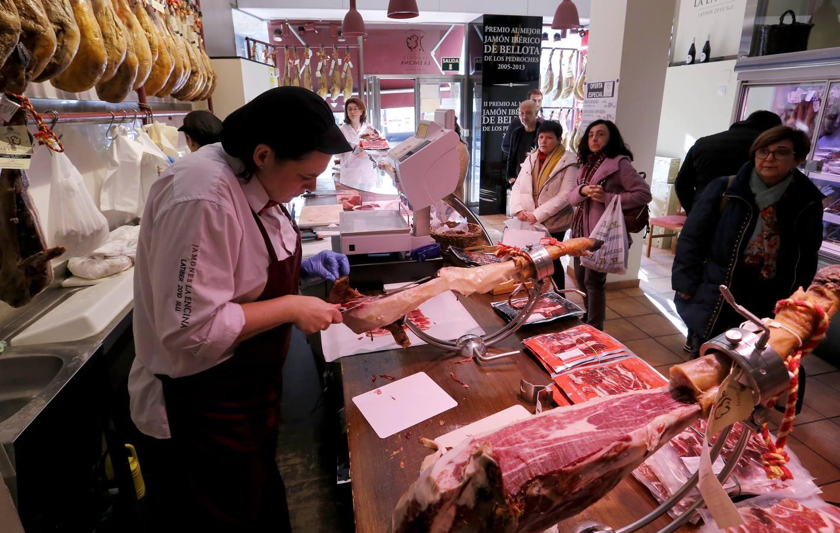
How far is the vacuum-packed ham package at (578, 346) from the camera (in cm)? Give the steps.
Edges: (522, 341), (634, 354)
Real size ~ 41.5 cm
Size in pixels = sqrt((634 - 522)**2 + (354 - 341)**2) = 113 px
Focal length ~ 460 px
Distance from the camera = focal length * real size / size in pixels = 460 * 41.5 / 113 = 168.9 cm
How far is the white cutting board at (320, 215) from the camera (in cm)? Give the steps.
Edges: (300, 213), (343, 211)
Real size ~ 34.2 cm
Size in pixels = sqrt((343 - 300)**2 + (213 - 211)**2) = 43 px
Distance from the camera = focal length * real size / size in pixels = 460 * 34.2 / 43 = 365.9 cm
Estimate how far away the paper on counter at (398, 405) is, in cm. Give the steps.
Edges: (365, 420), (440, 387)
Real size ~ 25.8 cm
Size in pixels = sqrt((440 - 365)**2 + (420 - 387)**2) = 82 px
Distance from the camera = focal length * real size / size in pixels = 460 * 25.8 / 82 = 144.7 cm
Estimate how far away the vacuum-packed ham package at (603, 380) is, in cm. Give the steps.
Edges: (559, 389), (656, 370)
Real size ~ 31.9 cm
Size in pixels = sqrt((656 - 559)**2 + (389 - 370)**2) = 99 px
Distance from the camera = focal length * real size / size in pixels = 460 * 31.9 / 99 = 148.2 cm
